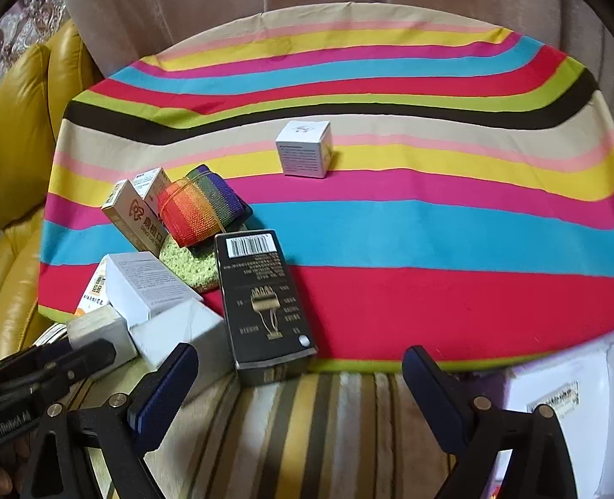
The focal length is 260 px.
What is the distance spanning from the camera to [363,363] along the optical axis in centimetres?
14.0

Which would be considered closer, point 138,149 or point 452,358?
point 452,358

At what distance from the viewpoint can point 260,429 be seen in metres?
0.103

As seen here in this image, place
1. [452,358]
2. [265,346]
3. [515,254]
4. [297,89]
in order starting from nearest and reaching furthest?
[265,346] < [452,358] < [515,254] < [297,89]

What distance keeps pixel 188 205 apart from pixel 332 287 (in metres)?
0.118

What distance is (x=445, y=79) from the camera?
0.344 meters

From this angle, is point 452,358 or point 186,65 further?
point 186,65

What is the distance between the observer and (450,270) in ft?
0.545

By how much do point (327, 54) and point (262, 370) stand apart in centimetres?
55.0

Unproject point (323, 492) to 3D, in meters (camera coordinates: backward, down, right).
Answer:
(-0.075, 0.102, 0.008)

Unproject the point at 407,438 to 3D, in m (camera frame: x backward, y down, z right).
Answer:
(-0.097, 0.091, 0.051)

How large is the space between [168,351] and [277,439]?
0.219ft

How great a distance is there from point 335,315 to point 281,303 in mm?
48

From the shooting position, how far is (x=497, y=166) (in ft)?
0.733

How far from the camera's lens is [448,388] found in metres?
0.071

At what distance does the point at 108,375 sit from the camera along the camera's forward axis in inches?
4.91

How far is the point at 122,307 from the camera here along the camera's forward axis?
0.143m

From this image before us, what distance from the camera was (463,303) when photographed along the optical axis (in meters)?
0.151

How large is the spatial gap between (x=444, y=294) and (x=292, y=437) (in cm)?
12.8

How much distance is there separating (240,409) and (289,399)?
0.086ft

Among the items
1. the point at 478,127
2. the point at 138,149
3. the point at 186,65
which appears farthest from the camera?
the point at 186,65

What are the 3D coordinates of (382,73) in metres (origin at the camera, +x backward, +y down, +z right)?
(-0.383, -0.322, 0.138)

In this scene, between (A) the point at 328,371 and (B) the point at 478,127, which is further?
(B) the point at 478,127
